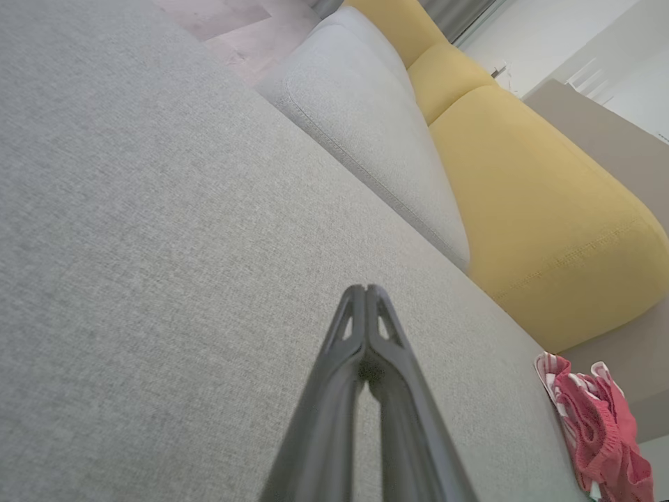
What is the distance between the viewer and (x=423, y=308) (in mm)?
320

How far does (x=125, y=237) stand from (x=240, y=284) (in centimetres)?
5.9

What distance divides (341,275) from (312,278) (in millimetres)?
31

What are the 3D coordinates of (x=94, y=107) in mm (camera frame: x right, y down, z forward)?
(-136, -81, 203)

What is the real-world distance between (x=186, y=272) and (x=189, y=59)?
9.43 inches

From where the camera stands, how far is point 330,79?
0.690 m

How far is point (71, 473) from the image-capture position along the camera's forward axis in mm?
112

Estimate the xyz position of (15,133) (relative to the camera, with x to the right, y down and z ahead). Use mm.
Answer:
(-146, -54, 163)

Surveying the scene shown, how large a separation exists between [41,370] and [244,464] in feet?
0.279

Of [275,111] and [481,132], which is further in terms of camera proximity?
[481,132]

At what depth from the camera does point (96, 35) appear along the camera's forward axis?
24.8cm

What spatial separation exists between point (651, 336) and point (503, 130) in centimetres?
71.6

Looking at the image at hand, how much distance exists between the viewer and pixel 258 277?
0.681 feet

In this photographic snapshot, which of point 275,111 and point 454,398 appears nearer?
point 454,398

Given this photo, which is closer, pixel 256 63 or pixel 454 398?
pixel 454 398

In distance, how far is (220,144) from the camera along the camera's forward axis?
0.260 m

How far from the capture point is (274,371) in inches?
7.04

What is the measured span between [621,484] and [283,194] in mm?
463

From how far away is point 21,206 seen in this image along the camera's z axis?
0.147 meters

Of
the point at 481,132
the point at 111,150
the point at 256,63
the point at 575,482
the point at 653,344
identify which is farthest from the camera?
the point at 256,63

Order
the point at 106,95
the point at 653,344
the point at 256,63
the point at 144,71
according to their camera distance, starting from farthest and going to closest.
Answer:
the point at 256,63, the point at 653,344, the point at 144,71, the point at 106,95

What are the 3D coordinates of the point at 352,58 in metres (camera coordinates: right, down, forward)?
(0.053, -0.539, 0.969)

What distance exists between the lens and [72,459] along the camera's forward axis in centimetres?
11.4
